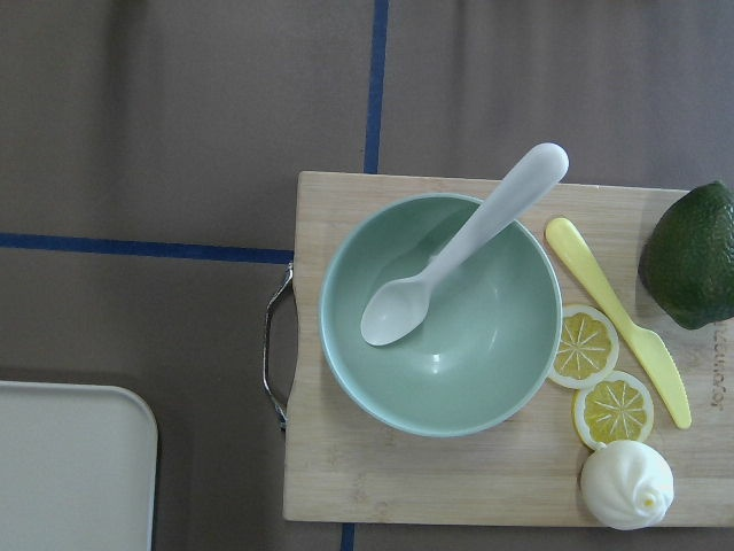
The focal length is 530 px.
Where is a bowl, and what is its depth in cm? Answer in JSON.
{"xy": [475, 362], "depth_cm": 33.2}
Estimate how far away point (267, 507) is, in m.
0.372
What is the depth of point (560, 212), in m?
0.374
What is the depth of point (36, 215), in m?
0.370
